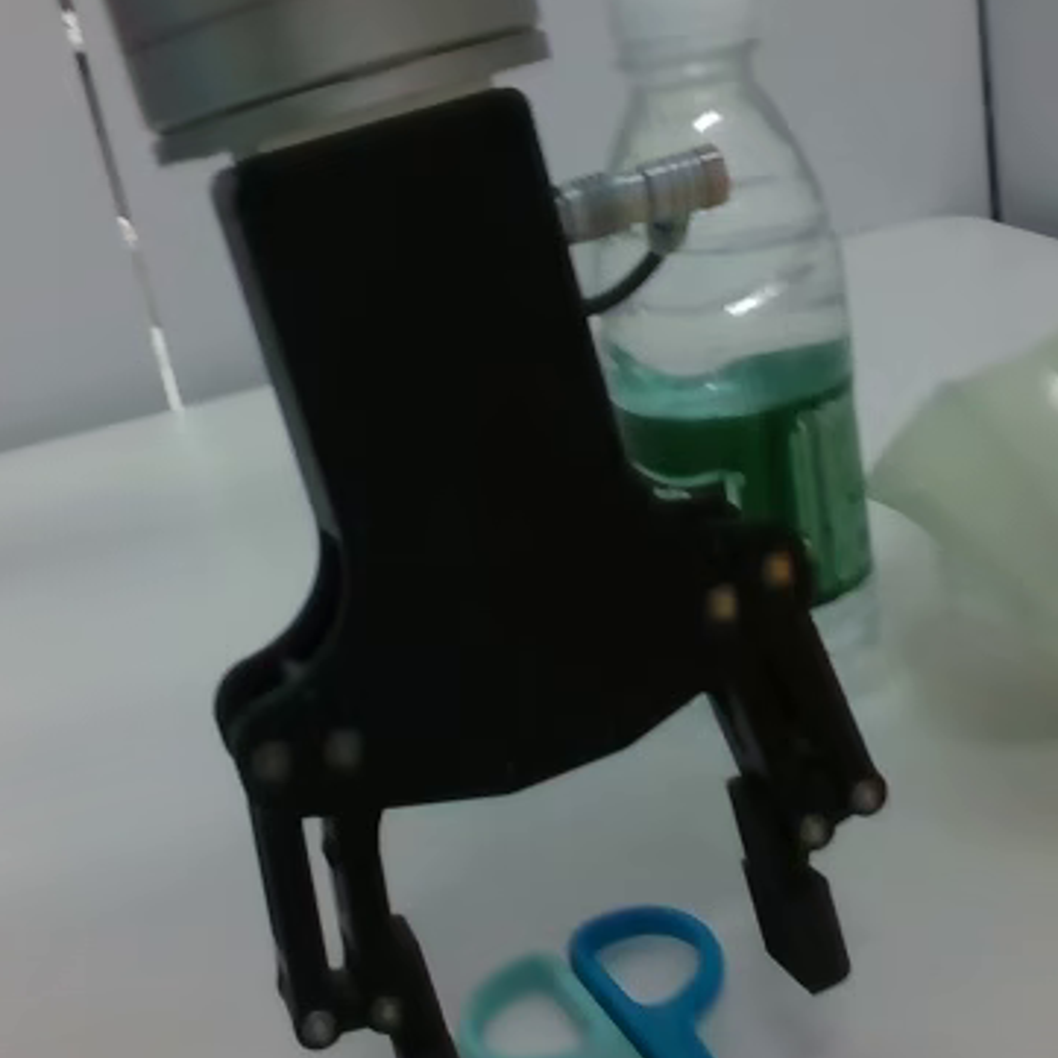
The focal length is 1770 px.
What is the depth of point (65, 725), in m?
0.498
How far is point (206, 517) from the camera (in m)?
0.637
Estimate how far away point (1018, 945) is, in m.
0.340
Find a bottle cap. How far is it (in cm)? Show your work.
Pixel: (675, 13)
Endpoints: (610, 20), (753, 0)
Span in pixels = sqrt((753 - 610)**2 + (20 - 0)**2) = 144 px
Physical span ~ 3.1 cm
Depth = focal length * physical span / span in pixels = 1770 * 3.1 / 144 = 38.1 cm
